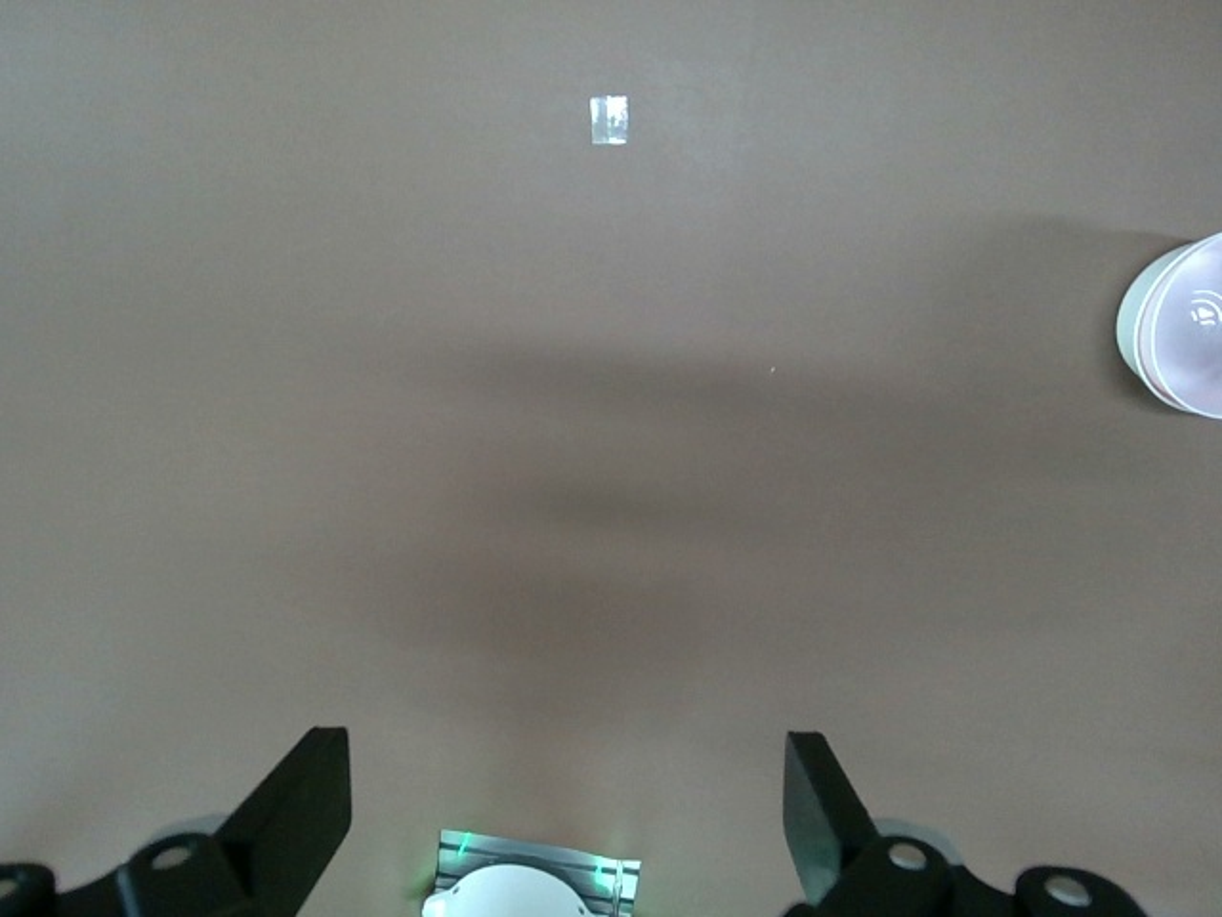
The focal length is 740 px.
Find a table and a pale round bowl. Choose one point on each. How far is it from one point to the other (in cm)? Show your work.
Table: pixel (562, 757), depth ≈ 68.2 cm
Pale round bowl: pixel (1184, 323), depth ≈ 47.4 cm
Offset in the image plane ≈ 55.2 cm
Depth offset = 68.2 - 47.4 = 20.8 cm
Distance = √(offset in the image plane² + depth offset²) = √(55.2² + 20.8²) = 59.0 cm
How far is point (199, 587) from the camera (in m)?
0.654
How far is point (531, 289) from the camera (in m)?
0.543
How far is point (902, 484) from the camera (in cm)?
56.8
